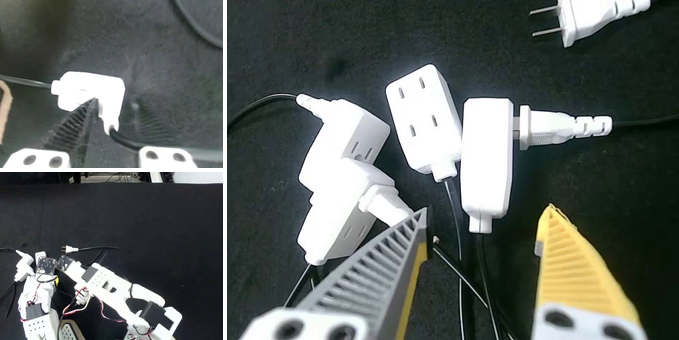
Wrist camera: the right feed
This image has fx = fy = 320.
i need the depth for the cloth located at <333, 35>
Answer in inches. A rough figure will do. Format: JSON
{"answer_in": 9}
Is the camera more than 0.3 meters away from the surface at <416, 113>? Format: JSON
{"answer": false}
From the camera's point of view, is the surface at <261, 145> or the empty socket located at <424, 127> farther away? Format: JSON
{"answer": "surface at <261, 145>"}
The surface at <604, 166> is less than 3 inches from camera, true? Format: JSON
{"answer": false}
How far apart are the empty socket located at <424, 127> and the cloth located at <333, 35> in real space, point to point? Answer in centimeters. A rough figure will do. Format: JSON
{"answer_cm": 12}
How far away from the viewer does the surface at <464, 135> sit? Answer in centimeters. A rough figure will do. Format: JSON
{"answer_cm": 13}
